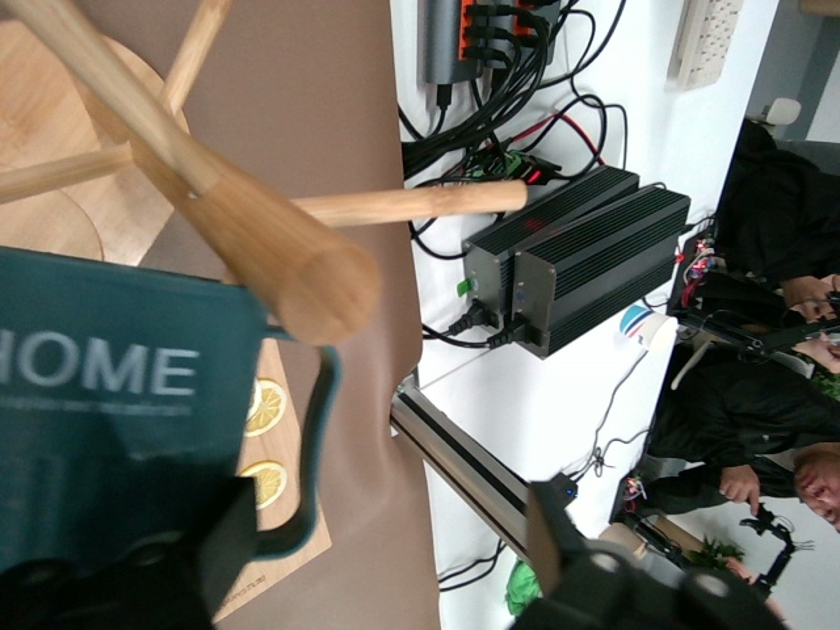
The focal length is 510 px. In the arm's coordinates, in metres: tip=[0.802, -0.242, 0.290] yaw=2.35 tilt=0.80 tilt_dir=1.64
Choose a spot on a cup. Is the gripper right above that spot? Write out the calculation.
Cup: pixel (118, 395)
Spot straight below the gripper: (157, 240)
Gap right in the image ≈ -0.056 m
Gap up in the image ≈ 0.067 m (measured parallel to the ground, though from here the point appears below the landing spot)
Image right, in the arm's axes = (cos(yaw), sin(yaw)) = (cos(2.35), sin(2.35)) = (-0.703, 0.711)
Image up, in the arm's axes = (-sin(yaw), cos(yaw)) = (-0.711, -0.703)
Move = gap right × image right + gap up × image up = -0.056 × (-0.703, 0.711) + 0.067 × (-0.711, -0.703) = (-0.008, -0.087) m
Target = tip + move = (0.802, -0.242) + (-0.008, -0.087) = (0.794, -0.329) m
Length of the move = √((-0.008)² + (-0.087)²) = 0.087 m
Lined up (within 0.02 m)? 0.087 ≥ 0.02, so no
